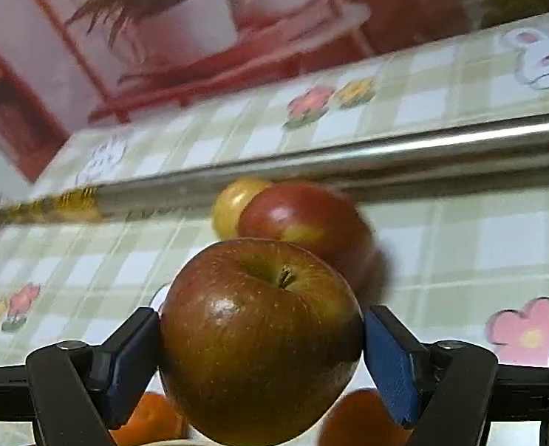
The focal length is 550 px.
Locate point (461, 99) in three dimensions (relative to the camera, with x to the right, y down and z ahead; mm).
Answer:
(126, -82, 352)

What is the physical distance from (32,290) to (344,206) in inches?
13.62

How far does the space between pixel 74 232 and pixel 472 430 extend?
0.501 m

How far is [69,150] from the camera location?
2.309 feet

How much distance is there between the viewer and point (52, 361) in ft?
0.297

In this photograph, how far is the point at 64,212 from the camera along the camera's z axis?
52.3 centimetres

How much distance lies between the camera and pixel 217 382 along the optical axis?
120 mm

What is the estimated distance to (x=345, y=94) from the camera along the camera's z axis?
433 millimetres

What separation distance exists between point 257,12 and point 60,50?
1.095 ft

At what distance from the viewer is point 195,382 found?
0.122m

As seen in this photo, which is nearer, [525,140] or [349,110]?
[525,140]

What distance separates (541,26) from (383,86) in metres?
0.134

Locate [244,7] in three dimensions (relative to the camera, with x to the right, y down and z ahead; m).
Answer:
(-0.038, -0.272, 0.661)

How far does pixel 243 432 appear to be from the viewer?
125 mm

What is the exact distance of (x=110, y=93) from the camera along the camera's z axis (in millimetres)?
830

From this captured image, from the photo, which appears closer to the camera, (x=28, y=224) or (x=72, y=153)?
(x=28, y=224)

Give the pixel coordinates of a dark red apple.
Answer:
(262, 343)

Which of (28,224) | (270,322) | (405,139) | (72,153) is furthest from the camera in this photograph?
(72,153)
